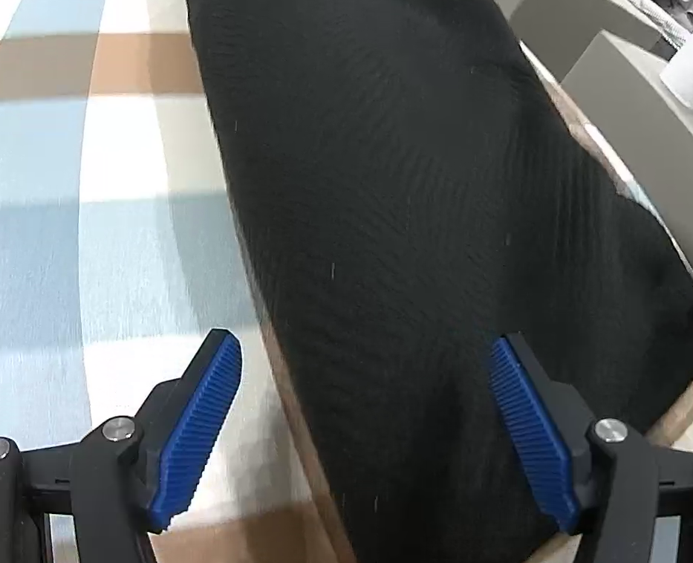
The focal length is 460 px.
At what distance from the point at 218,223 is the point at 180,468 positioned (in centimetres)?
13.3

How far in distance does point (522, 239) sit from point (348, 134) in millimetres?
95

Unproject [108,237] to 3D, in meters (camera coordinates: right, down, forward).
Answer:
(-0.098, -0.016, 0.172)

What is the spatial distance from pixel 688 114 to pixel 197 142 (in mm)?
549

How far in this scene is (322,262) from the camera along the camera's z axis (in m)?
0.16

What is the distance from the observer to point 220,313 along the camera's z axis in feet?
0.57

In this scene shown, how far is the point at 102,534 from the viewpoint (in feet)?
0.18

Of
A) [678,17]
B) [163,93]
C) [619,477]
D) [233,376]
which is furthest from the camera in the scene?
[678,17]

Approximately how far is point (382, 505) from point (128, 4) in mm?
325

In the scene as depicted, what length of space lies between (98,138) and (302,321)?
5.45 inches

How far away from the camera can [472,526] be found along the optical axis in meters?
0.14

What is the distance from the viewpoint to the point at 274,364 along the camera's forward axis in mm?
172

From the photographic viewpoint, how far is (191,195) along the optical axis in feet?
0.64

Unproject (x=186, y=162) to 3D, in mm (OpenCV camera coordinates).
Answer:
(-76, -55, 204)

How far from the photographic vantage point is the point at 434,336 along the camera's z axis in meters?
0.16

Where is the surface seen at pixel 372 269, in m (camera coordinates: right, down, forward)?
(0.009, -0.004, 0.164)

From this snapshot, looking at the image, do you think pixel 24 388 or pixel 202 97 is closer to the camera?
pixel 24 388

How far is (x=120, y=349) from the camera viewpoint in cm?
15.3

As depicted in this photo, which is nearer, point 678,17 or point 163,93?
point 163,93

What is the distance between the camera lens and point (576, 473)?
7.1 cm

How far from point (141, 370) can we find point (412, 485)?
0.10 meters

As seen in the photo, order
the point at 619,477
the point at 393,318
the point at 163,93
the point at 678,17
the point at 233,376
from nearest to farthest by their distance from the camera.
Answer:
1. the point at 619,477
2. the point at 233,376
3. the point at 393,318
4. the point at 163,93
5. the point at 678,17

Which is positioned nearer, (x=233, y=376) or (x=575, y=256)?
(x=233, y=376)
